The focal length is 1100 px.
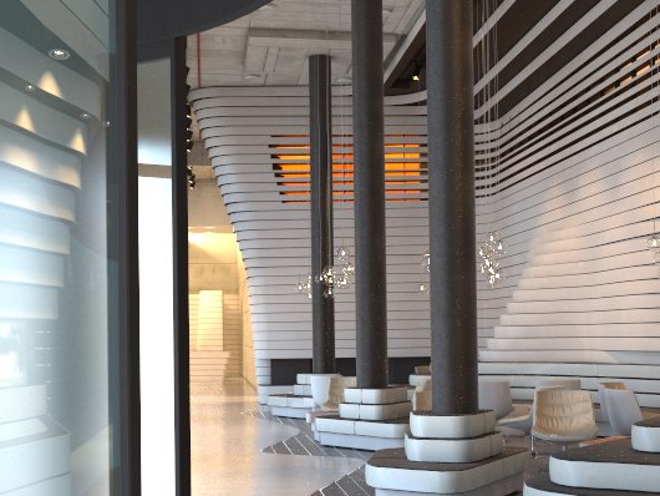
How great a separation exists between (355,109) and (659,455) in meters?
7.32

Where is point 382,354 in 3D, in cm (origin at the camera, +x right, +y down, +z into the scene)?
(63, 126, 1291)

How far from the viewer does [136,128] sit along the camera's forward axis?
6.30 feet

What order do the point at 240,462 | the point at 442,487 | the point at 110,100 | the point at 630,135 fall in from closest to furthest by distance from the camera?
1. the point at 110,100
2. the point at 442,487
3. the point at 240,462
4. the point at 630,135

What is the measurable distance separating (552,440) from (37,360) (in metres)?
8.89

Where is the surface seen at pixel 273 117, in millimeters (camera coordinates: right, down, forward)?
(-1070, -2494, 21549)

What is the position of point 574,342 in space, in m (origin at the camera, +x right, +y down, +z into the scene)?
(3.47, 1.33, 15.31)

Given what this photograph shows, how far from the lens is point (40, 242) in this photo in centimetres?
180

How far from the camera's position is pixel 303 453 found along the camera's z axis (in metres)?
12.6

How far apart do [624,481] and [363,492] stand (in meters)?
3.30

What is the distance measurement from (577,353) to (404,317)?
6285mm

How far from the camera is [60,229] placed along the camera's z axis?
5.98ft

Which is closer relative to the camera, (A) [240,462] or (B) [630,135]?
(A) [240,462]

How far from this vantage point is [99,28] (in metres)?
1.91

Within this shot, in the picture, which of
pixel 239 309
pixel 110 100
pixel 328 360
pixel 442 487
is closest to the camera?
pixel 110 100

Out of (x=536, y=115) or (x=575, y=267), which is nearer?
(x=575, y=267)

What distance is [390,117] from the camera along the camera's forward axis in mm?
21493

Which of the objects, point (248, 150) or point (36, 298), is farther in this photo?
point (248, 150)

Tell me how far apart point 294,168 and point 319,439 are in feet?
32.7

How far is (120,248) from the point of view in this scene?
190 centimetres

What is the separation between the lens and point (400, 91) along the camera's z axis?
21047 mm

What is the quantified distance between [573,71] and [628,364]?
488 centimetres

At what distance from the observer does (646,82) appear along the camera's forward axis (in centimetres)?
1328
